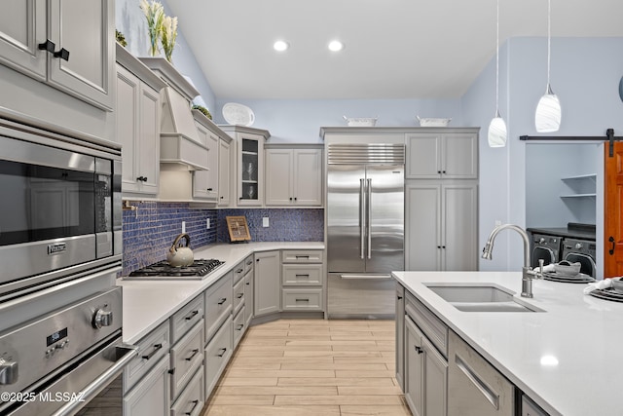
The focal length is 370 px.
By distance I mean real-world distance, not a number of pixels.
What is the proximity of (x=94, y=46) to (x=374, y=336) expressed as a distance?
3.61 m

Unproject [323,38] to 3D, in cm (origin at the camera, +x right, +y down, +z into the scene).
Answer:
(13, -175, 383)

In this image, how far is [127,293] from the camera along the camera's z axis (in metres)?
2.04

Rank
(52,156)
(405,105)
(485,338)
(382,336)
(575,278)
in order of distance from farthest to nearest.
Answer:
1. (405,105)
2. (382,336)
3. (575,278)
4. (485,338)
5. (52,156)

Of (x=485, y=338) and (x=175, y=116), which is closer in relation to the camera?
(x=485, y=338)

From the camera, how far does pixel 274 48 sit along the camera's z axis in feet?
13.1

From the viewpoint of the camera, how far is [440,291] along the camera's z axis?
2344 millimetres

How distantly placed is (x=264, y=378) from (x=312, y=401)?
52 centimetres

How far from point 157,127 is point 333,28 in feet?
7.27

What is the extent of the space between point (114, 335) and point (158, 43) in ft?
7.33

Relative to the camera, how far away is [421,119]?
186 inches

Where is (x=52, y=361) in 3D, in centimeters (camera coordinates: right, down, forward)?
(-59, 35, 84)

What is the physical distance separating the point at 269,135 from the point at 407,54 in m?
1.97

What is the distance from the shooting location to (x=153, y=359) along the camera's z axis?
158 cm

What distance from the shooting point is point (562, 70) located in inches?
149

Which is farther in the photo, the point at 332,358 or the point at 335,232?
the point at 335,232

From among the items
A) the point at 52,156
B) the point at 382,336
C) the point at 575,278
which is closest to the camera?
the point at 52,156

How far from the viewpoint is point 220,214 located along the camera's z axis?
5.08 meters

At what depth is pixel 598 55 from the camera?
12.4 feet

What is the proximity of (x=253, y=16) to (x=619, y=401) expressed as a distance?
3685 millimetres

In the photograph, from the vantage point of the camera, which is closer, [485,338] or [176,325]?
[485,338]

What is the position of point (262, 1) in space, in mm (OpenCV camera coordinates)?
(-438, -1838, 3291)

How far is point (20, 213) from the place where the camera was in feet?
2.47
